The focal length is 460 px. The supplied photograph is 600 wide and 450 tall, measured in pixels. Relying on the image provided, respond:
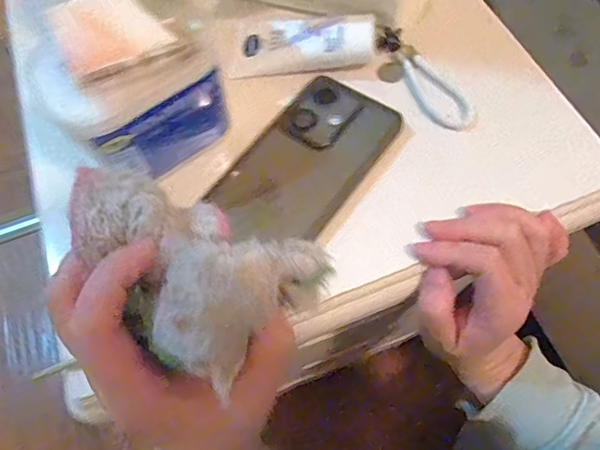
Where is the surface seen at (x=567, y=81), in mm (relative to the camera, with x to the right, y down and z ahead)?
(304, -163, 525)

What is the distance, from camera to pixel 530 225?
0.937 feet

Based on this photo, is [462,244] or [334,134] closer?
[462,244]

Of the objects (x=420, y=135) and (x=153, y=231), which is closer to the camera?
(x=153, y=231)

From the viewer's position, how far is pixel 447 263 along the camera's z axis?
283 millimetres

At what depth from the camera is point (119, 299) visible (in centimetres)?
17.5

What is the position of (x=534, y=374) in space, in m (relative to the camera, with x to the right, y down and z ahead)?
(0.169, 0.108, 0.332)

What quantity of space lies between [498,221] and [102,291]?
22.5cm

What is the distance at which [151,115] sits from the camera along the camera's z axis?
27.9 cm

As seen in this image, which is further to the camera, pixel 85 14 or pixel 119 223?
pixel 85 14

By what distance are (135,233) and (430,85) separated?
0.846ft

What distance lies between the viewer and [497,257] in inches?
10.84

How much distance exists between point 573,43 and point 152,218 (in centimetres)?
51.2

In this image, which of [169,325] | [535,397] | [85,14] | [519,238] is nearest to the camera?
[169,325]

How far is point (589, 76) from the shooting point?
50.6 centimetres

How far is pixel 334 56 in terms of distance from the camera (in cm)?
34.2

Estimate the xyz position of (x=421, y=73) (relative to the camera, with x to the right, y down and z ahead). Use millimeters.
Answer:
(93, -116, 352)

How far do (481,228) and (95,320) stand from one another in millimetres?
221

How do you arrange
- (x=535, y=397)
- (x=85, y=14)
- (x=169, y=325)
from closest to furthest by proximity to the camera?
1. (x=169, y=325)
2. (x=85, y=14)
3. (x=535, y=397)

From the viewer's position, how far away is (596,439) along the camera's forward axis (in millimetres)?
318

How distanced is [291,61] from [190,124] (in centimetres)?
9.7

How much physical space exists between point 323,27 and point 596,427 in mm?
347

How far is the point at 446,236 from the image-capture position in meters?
0.288
